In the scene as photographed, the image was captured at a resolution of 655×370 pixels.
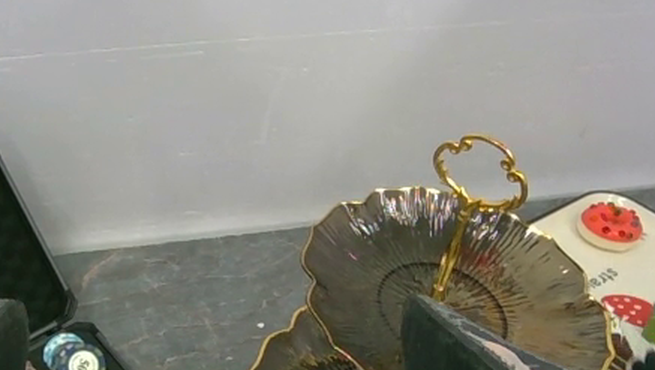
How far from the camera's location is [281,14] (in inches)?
26.71

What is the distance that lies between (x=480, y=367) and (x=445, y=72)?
2.288 ft

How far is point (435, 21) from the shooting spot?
2.416 ft

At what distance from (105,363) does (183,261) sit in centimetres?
20.7

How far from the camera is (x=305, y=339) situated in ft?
1.552

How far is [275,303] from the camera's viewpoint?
69.8cm

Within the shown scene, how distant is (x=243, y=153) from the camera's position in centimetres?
76.0

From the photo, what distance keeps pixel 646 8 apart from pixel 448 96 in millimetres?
233

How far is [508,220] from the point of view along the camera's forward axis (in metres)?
0.430

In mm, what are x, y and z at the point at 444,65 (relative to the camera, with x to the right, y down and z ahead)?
(127, -133, 772)

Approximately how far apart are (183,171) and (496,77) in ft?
1.246

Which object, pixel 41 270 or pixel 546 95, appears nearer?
pixel 41 270

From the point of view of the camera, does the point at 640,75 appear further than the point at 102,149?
Yes

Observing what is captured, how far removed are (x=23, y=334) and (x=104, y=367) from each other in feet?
1.458

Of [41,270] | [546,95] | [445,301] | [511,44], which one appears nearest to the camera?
[445,301]

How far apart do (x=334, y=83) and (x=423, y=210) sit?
349 mm

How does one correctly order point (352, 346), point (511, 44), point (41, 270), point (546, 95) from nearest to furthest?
1. point (352, 346)
2. point (41, 270)
3. point (511, 44)
4. point (546, 95)

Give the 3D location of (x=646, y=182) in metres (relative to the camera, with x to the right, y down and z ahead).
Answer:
(0.433, -0.001, 0.976)

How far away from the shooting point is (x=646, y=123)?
91.1 centimetres

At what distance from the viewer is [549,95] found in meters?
0.840

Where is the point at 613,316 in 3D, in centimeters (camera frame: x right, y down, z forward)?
(29.7, 14.1, 72.9)

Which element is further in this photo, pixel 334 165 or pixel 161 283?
pixel 334 165

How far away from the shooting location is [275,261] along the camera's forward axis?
75.2cm
